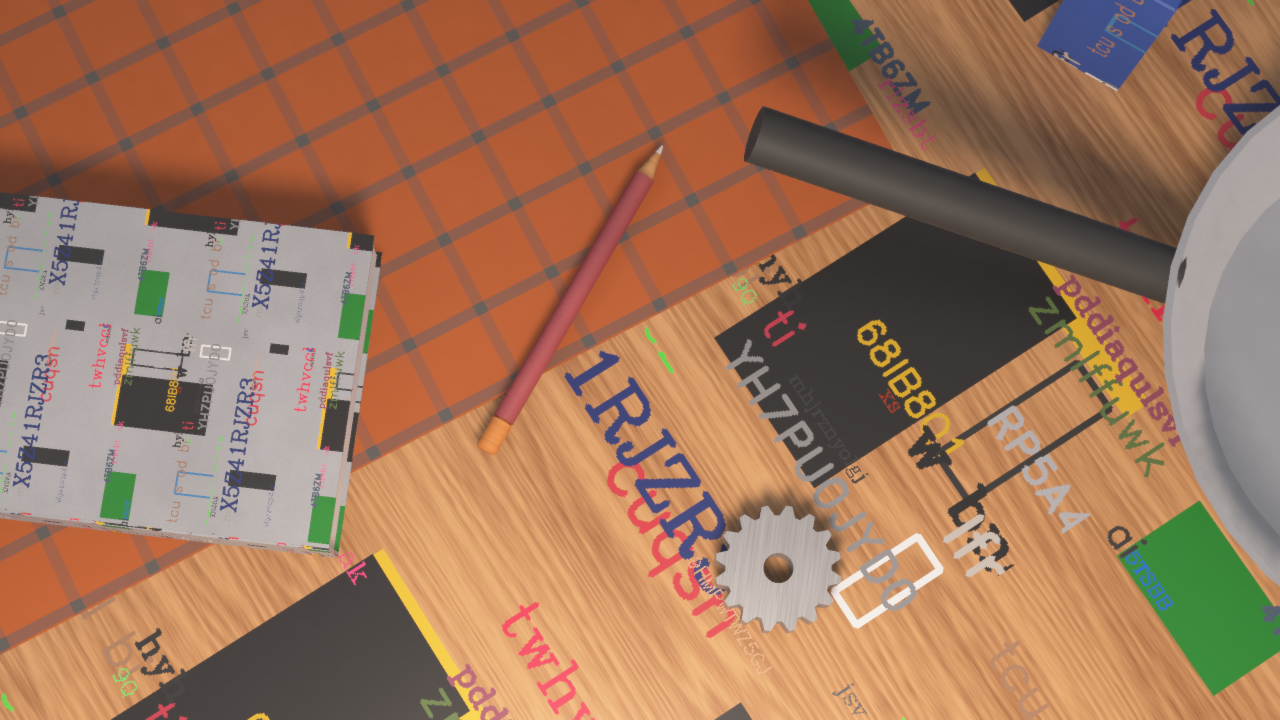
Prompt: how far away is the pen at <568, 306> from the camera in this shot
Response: 0.809 m

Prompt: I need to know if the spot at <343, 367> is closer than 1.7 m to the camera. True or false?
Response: true

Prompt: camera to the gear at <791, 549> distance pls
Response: 0.785 m

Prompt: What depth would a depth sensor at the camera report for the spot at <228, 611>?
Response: 0.794 m

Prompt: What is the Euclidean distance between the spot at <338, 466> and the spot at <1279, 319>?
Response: 0.375 m

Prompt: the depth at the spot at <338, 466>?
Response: 0.777 m

